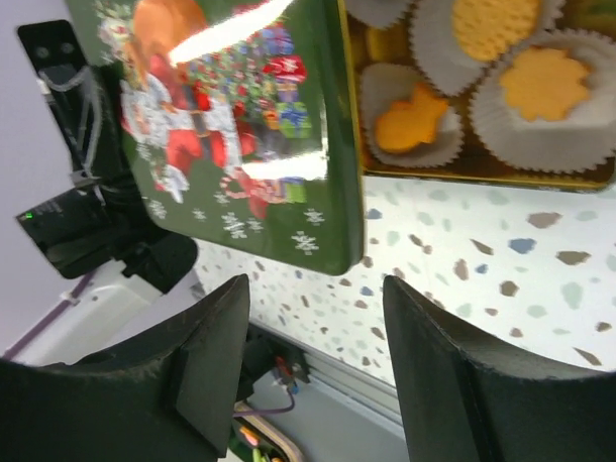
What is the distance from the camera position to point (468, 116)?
241 mm

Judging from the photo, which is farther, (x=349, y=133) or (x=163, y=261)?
(x=163, y=261)

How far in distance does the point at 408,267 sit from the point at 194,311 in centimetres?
29.3

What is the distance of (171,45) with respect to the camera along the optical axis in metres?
0.193

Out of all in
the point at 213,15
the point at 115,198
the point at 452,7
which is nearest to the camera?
the point at 213,15

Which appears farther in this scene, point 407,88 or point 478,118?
point 407,88

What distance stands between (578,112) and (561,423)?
0.206m

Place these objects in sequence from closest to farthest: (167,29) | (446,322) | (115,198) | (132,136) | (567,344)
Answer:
(446,322) < (167,29) < (132,136) < (567,344) < (115,198)

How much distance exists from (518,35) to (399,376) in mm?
189

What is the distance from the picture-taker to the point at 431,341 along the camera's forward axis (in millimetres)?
85

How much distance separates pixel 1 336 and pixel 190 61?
741mm

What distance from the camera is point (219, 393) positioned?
10.5 centimetres

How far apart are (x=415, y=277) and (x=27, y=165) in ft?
2.253

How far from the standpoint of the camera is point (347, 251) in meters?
0.195

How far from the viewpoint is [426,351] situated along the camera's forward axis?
8.8 cm

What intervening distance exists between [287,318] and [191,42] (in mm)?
487

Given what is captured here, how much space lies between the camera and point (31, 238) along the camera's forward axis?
323mm

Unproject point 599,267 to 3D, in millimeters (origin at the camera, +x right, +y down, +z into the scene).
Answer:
(185, 23, 244)

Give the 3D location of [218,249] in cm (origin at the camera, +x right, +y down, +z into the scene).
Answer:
(-15.5, 3.3, 69.6)

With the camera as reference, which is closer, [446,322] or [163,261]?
[446,322]

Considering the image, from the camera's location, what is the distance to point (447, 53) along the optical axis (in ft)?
0.768

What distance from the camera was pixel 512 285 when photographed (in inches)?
11.68

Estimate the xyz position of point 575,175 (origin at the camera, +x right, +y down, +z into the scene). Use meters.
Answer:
(0.138, -0.029, 0.200)
